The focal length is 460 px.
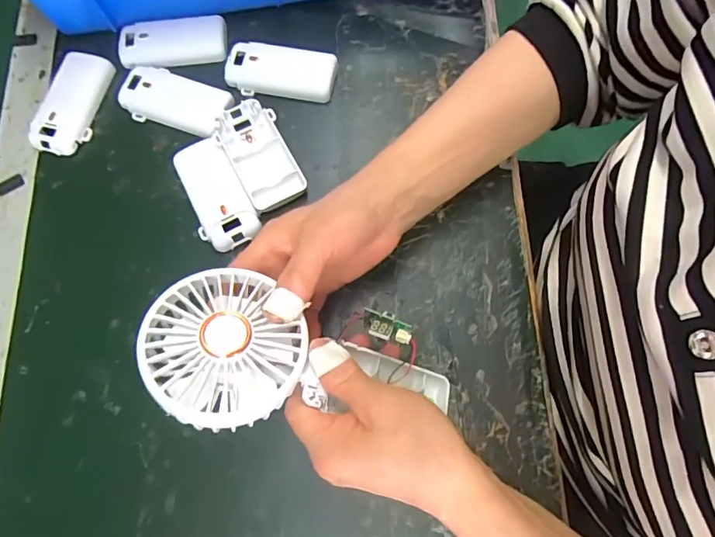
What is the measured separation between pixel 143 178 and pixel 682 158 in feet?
1.224

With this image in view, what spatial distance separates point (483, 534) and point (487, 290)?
0.169 m

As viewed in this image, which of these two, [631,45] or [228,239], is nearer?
[631,45]

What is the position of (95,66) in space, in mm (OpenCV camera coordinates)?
(-232, -179, 409)

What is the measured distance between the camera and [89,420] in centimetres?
33.7

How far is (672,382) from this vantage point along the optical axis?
0.200 meters

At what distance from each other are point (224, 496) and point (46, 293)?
0.207 m

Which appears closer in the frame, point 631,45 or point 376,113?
point 631,45

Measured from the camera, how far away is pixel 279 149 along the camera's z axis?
372mm

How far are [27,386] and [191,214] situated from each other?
173 millimetres

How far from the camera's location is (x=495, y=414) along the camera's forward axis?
0.323 m

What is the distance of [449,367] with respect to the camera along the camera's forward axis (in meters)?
0.332

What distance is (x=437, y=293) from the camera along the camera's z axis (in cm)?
34.9

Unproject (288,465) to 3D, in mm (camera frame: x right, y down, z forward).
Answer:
(-49, 139, 325)

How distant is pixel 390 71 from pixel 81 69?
272mm

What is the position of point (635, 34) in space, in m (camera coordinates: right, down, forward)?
(0.157, -0.132, 0.260)

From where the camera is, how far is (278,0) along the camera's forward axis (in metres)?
0.414

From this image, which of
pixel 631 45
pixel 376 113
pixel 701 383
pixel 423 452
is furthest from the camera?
pixel 376 113

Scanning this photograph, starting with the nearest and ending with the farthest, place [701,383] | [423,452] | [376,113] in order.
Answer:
[701,383] → [423,452] → [376,113]

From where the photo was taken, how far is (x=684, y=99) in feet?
0.707

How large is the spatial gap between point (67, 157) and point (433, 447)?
0.375m

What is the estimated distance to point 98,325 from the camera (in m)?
0.352
